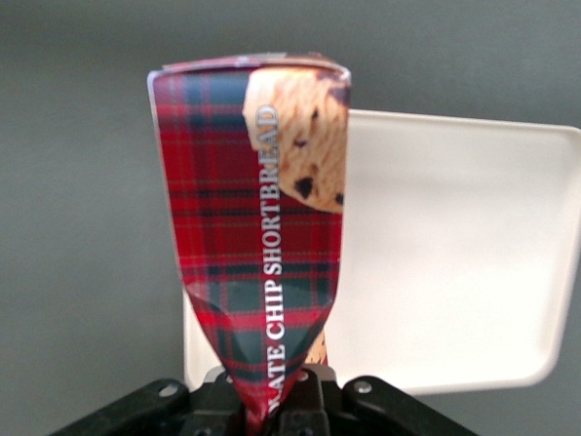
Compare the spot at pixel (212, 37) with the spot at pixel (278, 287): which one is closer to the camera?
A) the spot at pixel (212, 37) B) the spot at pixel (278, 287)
B
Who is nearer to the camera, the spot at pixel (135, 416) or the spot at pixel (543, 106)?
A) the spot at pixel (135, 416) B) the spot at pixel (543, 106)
A
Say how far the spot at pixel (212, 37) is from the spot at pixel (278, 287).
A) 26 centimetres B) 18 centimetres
A
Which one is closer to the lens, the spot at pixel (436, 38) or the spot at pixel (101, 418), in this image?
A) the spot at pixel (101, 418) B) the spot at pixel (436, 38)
A
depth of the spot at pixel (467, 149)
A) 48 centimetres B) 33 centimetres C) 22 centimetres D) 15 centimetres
B
